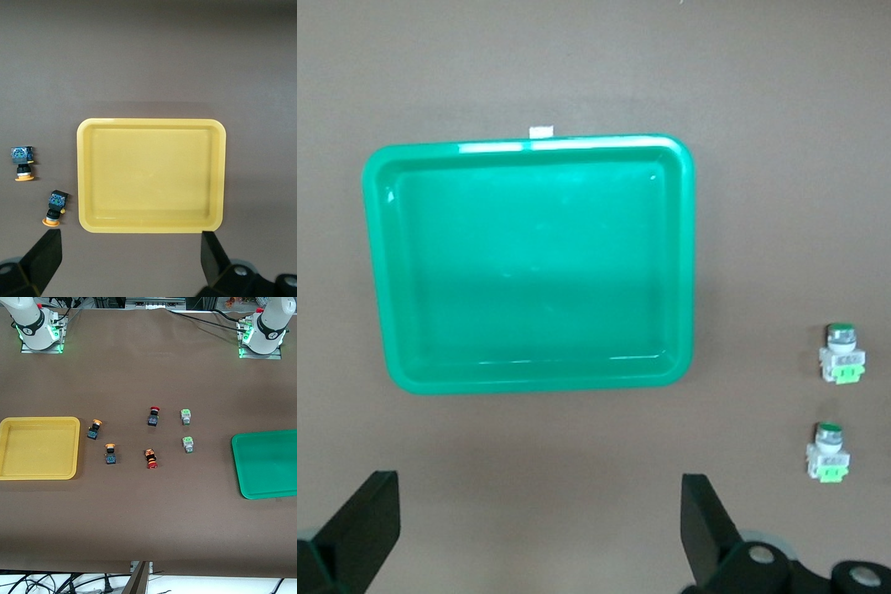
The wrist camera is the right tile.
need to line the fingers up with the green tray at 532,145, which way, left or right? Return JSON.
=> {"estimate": "left"}
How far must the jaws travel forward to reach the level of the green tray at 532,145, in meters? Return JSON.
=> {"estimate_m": 0.323}
